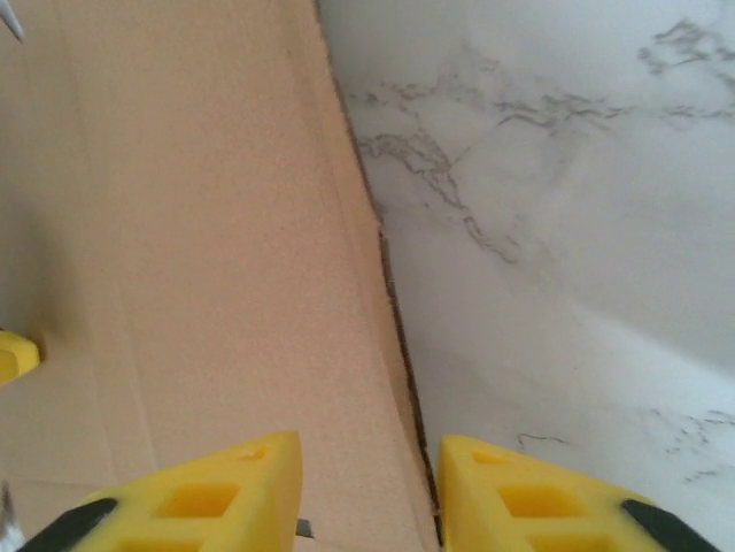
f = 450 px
Question: For this image, determine the depth of the point at column 618, row 116. Answer in cm. Just the number.
Answer: 11.1

Question: If I'm looking through this camera, how far away is the point at column 476, row 153 (cm)? Just the number.
Answer: 13.1

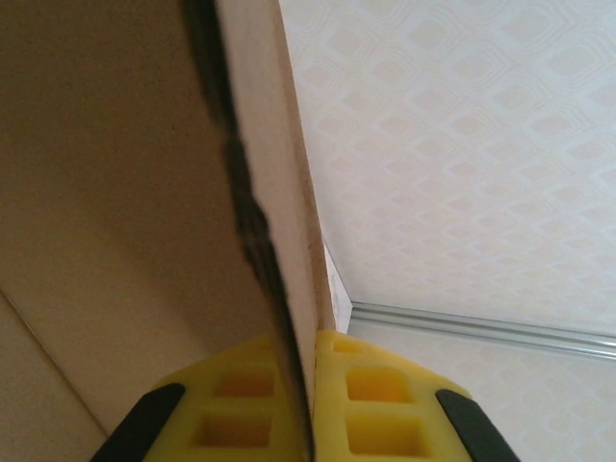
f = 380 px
Question: For this image, determine the depth of the point at column 472, row 429. Answer in cm. Just the number.
Answer: 5.4

Question: If I'm looking through this camera, how far away is the point at column 489, row 249 (cm)? Just the number.
Answer: 53.0

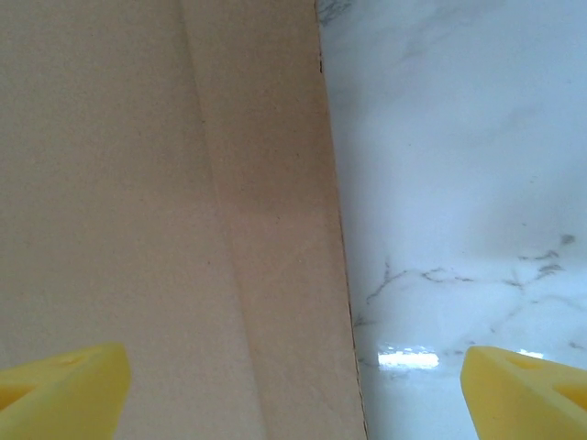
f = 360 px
Question: For this image, determine the depth of the point at column 479, row 248. Answer in cm. Just the number.
Answer: 11.6

Question: If I'm looking through this camera, how far away is the point at column 324, row 279 (cm)? Just the number.
Answer: 12.9

